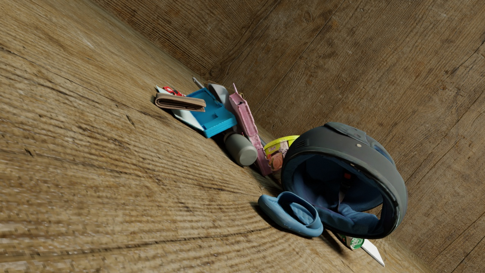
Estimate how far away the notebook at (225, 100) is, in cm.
116.7
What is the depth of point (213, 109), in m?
0.92
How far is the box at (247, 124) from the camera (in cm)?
97.8
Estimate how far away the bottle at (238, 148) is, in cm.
89.0
